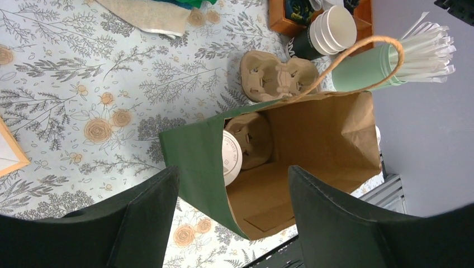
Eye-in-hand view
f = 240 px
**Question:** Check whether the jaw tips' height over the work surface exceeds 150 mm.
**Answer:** Yep

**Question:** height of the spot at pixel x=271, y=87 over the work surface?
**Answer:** 29 mm

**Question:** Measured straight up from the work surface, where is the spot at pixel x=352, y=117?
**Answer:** 240 mm

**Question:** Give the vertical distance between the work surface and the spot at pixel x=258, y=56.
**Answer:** 49 mm

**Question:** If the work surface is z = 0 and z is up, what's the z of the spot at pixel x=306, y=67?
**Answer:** 44 mm

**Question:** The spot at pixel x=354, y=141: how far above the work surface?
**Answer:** 238 mm

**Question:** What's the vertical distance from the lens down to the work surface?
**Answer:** 449 mm

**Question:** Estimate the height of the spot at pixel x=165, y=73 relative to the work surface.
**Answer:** 0 mm

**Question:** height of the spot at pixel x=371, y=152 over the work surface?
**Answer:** 257 mm

